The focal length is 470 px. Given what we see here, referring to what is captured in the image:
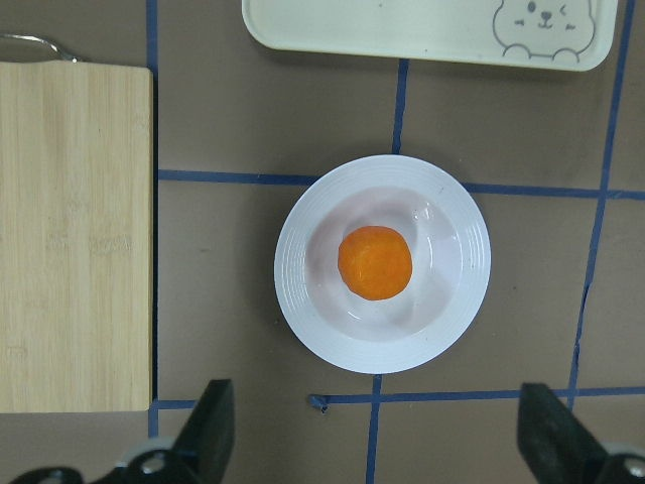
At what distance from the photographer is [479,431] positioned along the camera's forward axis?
0.549 meters

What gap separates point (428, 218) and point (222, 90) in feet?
0.810

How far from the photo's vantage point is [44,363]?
18.13 inches

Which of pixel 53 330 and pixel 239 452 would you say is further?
pixel 239 452

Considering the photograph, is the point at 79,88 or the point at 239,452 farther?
the point at 239,452

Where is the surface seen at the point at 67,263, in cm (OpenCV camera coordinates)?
(-25.1, 1.9, 45.4)

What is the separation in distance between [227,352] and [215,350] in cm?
1.3

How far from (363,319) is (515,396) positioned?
21.3 cm

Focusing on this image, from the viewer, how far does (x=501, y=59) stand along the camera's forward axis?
0.497 m

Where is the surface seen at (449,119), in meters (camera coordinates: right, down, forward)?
(0.136, -0.135, 0.508)

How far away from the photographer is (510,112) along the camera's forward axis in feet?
1.693

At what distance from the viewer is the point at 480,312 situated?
21.05 inches

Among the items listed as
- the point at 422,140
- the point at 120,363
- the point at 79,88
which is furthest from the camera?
the point at 422,140

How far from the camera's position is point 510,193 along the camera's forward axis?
52.3 centimetres

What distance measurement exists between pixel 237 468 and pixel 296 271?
23.0 cm

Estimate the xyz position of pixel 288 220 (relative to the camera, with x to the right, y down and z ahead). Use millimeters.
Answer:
(-36, -23, 457)

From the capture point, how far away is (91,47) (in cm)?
44.7

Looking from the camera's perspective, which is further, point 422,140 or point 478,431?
point 478,431

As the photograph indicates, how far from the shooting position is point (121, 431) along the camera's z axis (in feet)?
1.579

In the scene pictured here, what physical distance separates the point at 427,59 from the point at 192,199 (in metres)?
0.285

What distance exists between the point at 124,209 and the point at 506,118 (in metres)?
0.414

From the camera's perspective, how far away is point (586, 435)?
116 mm

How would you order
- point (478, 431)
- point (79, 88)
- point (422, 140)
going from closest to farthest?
point (79, 88)
point (422, 140)
point (478, 431)
